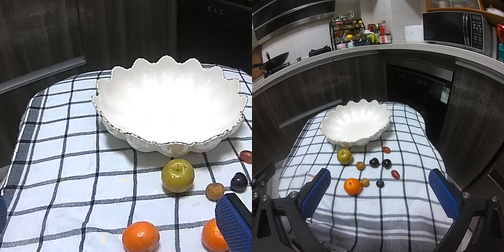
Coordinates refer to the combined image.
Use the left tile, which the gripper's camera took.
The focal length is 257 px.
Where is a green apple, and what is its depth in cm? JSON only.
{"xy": [177, 175], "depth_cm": 33.5}
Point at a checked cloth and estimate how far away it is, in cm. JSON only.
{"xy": [72, 172], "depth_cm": 40.5}
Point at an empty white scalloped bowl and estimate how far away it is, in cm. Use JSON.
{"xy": [170, 105], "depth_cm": 52.2}
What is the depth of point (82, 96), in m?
0.582
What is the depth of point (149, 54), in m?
1.041
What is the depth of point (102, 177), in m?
0.393
